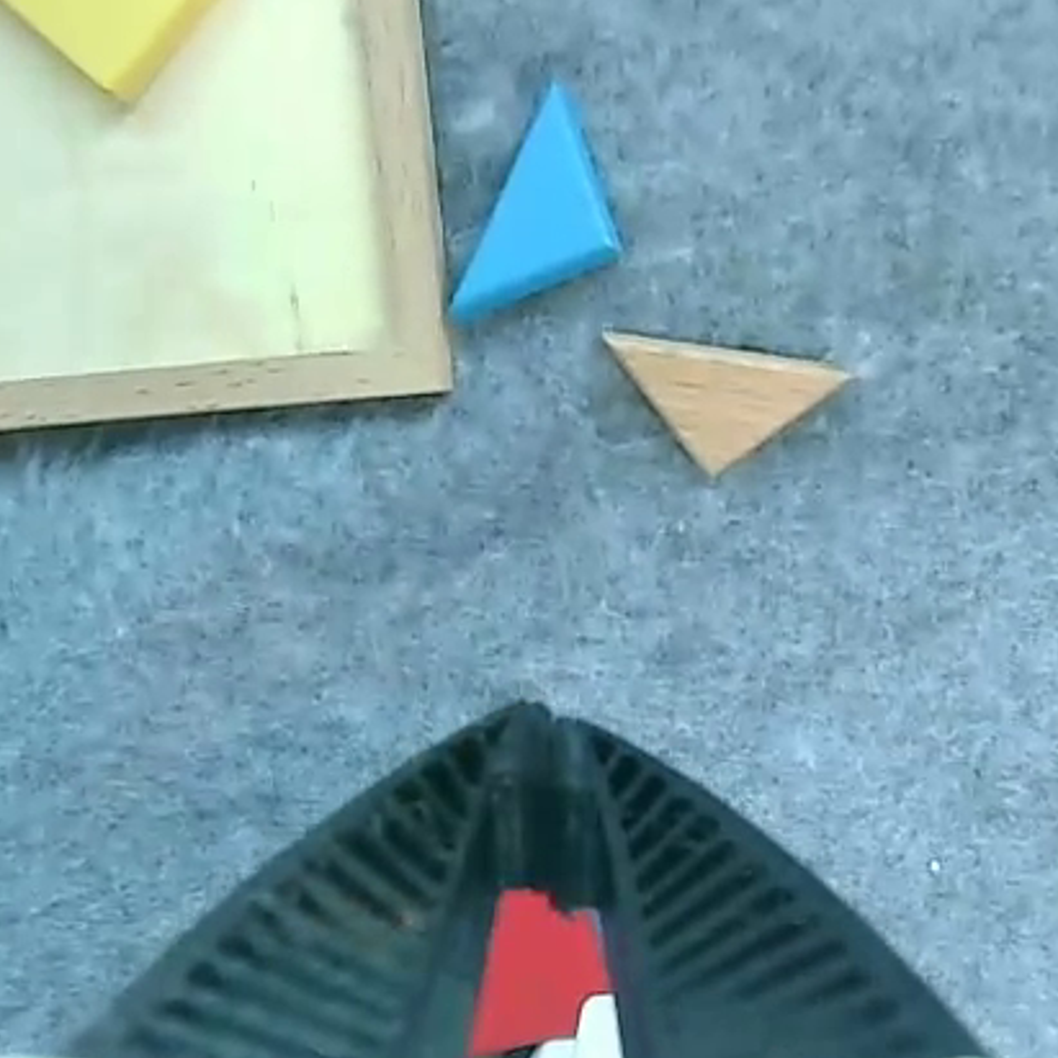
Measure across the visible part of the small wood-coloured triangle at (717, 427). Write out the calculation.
Real span ≈ 2.4 cm
Edge pixels: (711, 475), (729, 347)
Span in the image = √((729 − 711)² + (475 − 347)²) = 129 px
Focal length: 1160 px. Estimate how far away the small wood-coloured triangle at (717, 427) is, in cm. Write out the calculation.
Distance from the camera = focal length × real span ÷ span in the image = 1160 × 2.4 ÷ 129 = 21.6 cm
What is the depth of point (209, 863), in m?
0.241
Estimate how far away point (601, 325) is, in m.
0.224
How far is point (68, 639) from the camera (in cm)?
23.6
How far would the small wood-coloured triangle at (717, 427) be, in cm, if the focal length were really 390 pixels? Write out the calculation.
Distance from the camera = focal length × real span ÷ span in the image = 390 × 2.4 ÷ 129 = 7.3 cm
